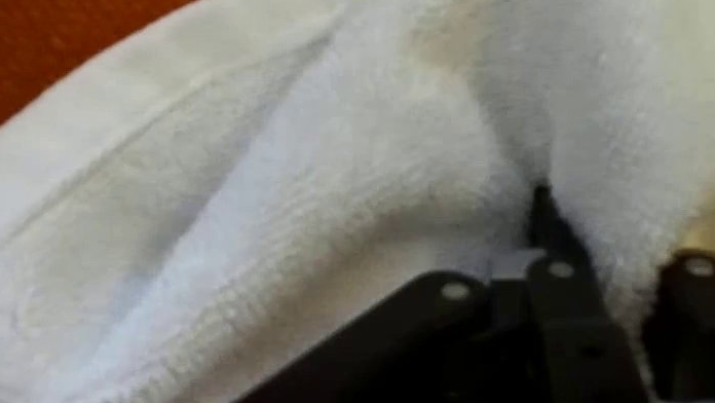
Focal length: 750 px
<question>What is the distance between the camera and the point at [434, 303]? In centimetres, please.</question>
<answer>12 cm</answer>
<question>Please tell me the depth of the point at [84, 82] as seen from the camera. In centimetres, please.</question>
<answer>14 cm</answer>
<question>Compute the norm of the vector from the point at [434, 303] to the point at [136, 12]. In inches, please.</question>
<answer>3 in</answer>
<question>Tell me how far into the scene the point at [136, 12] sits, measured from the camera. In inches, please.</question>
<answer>6 in</answer>
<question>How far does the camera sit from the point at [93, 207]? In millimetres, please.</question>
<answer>145 mm</answer>
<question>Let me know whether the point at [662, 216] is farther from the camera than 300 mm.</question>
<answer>no</answer>
